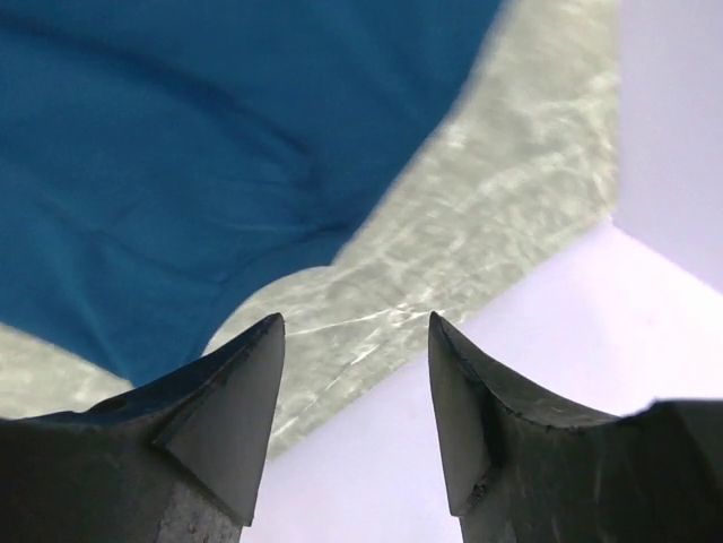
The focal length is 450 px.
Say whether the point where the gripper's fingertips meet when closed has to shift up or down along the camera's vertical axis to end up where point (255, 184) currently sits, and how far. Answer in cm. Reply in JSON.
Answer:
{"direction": "up", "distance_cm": 6.9}

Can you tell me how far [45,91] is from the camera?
19.5cm

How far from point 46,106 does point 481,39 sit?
0.24 m

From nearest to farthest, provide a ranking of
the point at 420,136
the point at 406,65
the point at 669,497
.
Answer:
1. the point at 669,497
2. the point at 406,65
3. the point at 420,136

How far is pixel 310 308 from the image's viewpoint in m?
0.36

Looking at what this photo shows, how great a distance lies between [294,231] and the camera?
30.0cm

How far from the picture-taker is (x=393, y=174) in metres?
0.31

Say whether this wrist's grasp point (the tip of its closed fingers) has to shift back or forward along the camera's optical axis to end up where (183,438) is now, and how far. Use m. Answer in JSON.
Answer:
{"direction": "back", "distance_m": 0.078}

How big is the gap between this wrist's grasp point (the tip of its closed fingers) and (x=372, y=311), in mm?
244

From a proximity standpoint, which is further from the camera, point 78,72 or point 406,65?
point 406,65

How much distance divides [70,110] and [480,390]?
0.22 meters

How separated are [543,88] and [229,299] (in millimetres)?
274

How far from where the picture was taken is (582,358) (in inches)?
16.59

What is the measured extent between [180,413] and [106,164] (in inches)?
7.86

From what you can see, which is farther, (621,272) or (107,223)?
(621,272)

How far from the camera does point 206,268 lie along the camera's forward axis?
28.7 cm

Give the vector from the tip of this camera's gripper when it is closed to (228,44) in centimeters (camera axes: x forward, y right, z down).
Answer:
(6.7, -6.4, -12.8)

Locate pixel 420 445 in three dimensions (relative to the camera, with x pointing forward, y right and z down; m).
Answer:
(0.435, 0.049, 0.173)

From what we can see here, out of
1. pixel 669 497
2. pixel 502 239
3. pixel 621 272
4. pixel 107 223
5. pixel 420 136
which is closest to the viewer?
pixel 669 497

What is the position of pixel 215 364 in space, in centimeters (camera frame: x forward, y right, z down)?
(10.0, -3.5, 2.2)

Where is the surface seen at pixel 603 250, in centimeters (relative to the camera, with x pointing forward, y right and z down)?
(47.4, 25.1, -2.0)

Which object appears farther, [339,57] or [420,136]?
[420,136]

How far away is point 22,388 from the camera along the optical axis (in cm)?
28.4

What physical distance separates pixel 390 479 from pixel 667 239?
1.162 feet

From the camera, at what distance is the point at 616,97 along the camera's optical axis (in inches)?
14.33

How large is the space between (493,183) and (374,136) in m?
0.13

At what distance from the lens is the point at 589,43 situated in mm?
317
